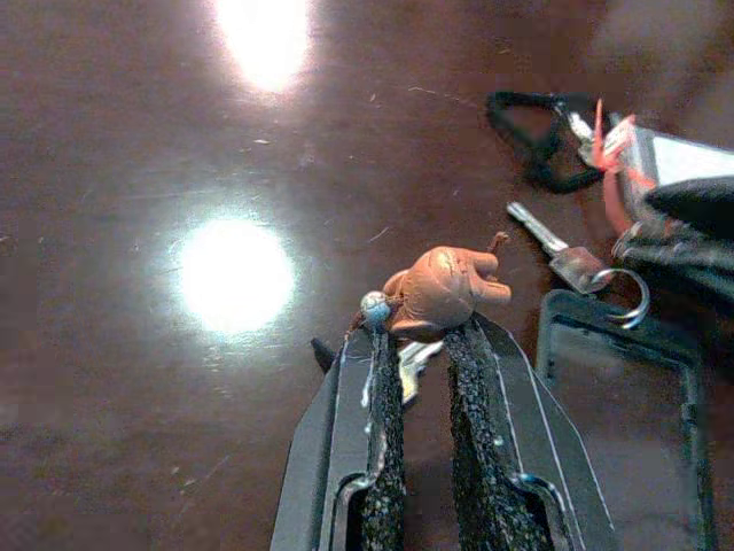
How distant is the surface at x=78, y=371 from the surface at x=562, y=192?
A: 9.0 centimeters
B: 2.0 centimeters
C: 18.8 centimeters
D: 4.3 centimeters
C
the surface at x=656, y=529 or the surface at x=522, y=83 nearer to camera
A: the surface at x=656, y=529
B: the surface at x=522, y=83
A
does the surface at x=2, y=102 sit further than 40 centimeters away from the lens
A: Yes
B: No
B
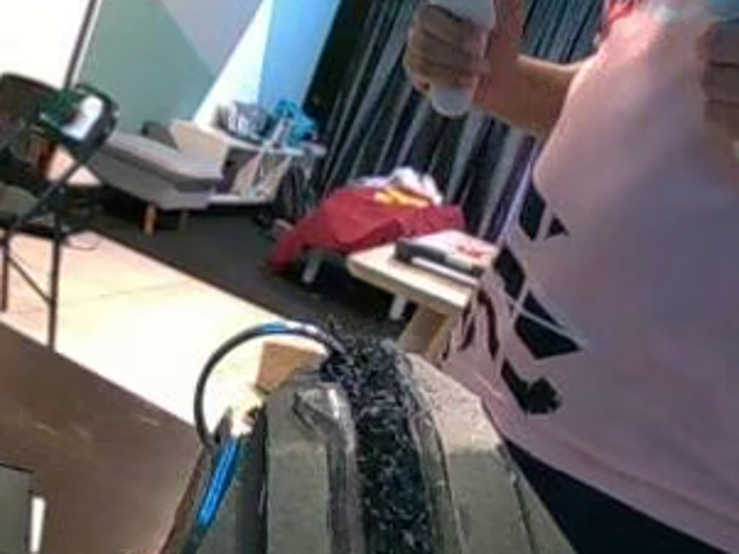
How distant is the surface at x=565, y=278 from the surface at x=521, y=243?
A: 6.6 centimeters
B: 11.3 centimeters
A
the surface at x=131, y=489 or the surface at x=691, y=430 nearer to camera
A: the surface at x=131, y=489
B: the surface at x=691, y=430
A
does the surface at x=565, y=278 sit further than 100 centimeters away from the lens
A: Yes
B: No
B
